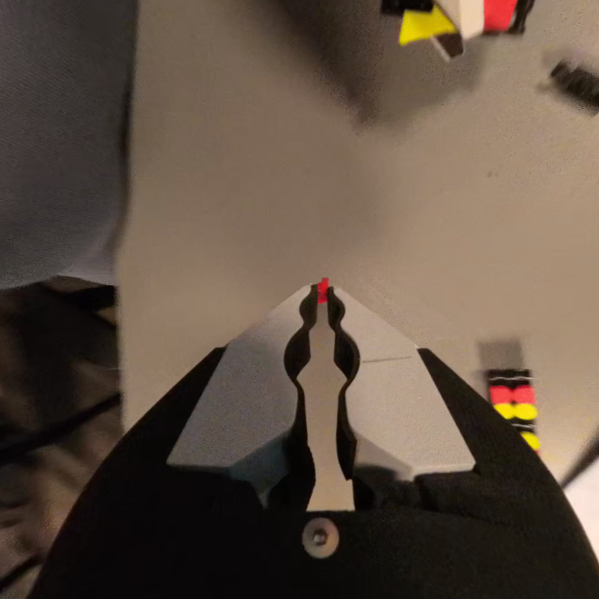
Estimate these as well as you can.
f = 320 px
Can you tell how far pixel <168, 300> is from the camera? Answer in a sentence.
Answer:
Relative to the camera, pixel <168, 300> sits at a depth of 22.9 cm.
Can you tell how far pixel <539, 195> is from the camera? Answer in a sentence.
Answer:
Relative to the camera, pixel <539, 195> sits at a depth of 12.2 cm.
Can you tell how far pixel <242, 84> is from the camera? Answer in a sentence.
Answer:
Relative to the camera, pixel <242, 84> sits at a depth of 17.0 cm.
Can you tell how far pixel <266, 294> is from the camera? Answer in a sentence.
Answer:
Relative to the camera, pixel <266, 294> sits at a depth of 19.1 cm.
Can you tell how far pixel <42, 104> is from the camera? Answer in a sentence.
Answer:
Relative to the camera, pixel <42, 104> sits at a depth of 15.4 cm.
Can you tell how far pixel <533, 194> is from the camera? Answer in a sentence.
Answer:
Relative to the camera, pixel <533, 194> sits at a depth of 12.3 cm.
